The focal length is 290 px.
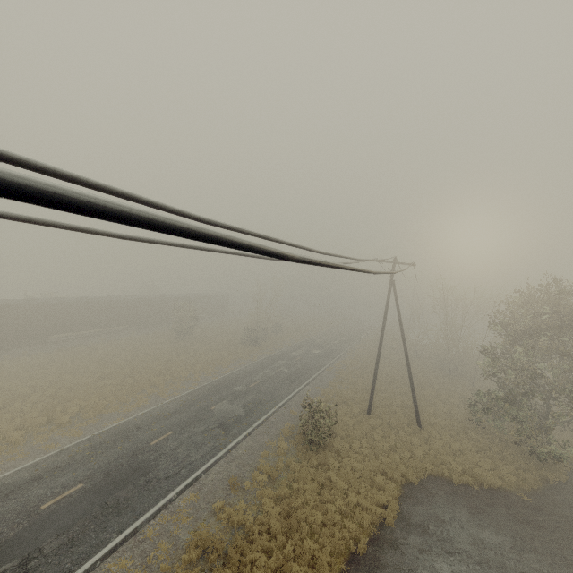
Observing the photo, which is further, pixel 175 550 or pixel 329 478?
pixel 329 478

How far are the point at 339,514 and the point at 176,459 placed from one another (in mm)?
8469

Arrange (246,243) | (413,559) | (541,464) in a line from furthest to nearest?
(541,464) → (413,559) → (246,243)

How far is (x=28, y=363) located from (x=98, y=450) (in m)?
18.8

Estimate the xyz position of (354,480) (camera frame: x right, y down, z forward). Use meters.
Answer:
(3.42, 9.67, 14.30)

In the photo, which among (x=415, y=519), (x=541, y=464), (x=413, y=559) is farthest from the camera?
(x=541, y=464)

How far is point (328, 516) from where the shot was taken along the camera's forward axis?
12.1 meters

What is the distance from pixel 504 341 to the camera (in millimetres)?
17844

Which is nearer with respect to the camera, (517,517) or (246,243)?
(246,243)

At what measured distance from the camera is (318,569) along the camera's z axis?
10266mm

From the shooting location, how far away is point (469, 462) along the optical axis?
17125 mm

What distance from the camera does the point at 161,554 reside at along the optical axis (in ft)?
33.1

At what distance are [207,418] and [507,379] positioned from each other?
19351 mm

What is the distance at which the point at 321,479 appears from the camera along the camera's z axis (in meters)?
14.6

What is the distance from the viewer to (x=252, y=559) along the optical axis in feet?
34.0

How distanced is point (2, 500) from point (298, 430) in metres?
14.1

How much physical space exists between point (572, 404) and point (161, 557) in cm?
2104

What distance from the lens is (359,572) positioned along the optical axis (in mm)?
10391

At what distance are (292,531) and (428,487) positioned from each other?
807 cm

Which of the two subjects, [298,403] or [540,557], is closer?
[540,557]

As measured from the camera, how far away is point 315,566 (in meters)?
10.5

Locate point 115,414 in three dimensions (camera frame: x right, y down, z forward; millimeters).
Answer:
(-11557, 8660, 19312)
